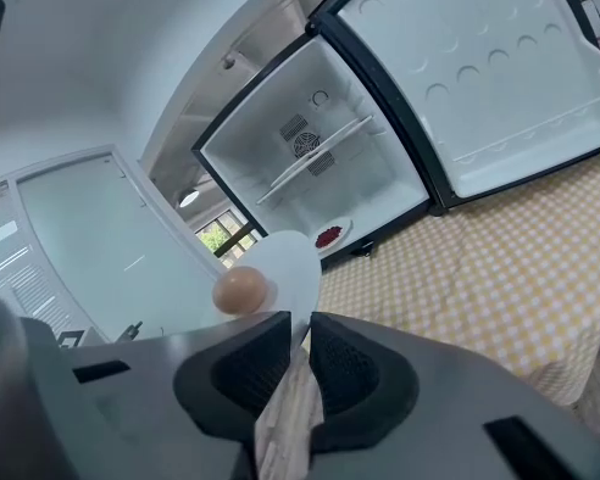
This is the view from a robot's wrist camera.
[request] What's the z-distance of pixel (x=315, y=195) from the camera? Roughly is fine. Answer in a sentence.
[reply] The camera is 62 cm from pixel (x=315, y=195).
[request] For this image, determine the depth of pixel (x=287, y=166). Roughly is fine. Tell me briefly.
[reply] 58 cm from the camera.
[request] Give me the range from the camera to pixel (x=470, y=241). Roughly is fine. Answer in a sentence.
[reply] Its depth is about 26 cm.
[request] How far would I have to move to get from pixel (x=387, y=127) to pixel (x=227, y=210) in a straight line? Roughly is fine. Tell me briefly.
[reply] Around 442 cm.
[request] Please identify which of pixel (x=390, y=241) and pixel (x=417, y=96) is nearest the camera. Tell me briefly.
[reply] Going with pixel (x=417, y=96).
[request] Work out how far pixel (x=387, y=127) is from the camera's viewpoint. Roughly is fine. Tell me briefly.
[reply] Approximately 31 cm.
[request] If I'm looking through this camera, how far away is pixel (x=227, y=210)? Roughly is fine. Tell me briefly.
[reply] Estimated at 425 cm.
